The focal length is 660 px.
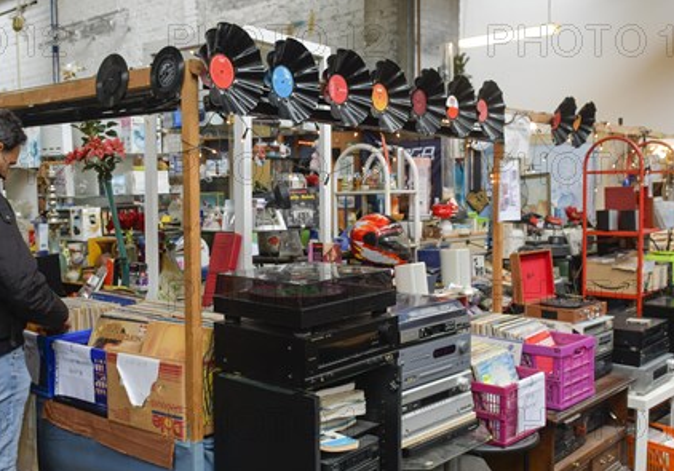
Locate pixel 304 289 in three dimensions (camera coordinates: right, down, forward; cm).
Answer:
(-9, 16, 190)

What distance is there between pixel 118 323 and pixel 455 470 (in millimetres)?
1298

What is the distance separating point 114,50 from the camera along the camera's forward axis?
8.34 m

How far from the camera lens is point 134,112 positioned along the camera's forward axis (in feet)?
7.47

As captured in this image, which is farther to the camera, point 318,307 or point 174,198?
point 174,198

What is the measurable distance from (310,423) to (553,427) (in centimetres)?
150

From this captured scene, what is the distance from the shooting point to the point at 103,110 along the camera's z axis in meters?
2.37

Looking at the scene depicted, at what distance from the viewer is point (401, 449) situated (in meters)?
2.02

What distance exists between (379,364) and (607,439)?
187 centimetres

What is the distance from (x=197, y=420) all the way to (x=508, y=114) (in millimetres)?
2440

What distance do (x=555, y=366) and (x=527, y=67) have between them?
25.9ft

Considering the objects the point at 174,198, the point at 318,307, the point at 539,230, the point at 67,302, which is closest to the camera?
the point at 318,307

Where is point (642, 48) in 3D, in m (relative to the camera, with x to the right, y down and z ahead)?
(4.04, -2.47, 8.78)

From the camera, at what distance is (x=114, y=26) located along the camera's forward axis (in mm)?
8166

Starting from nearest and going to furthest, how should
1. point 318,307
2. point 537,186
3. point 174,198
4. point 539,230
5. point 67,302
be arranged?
point 318,307 → point 67,302 → point 174,198 → point 539,230 → point 537,186

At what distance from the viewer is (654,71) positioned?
28.7 feet

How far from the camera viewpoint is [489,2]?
9.99 metres

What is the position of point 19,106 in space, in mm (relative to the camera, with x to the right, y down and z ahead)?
(-1231, -502, 2533)

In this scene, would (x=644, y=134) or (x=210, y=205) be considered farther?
(x=644, y=134)

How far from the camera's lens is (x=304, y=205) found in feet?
14.3

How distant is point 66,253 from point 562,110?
3.16 meters

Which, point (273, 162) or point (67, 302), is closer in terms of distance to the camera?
point (67, 302)

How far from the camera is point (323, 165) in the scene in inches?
149
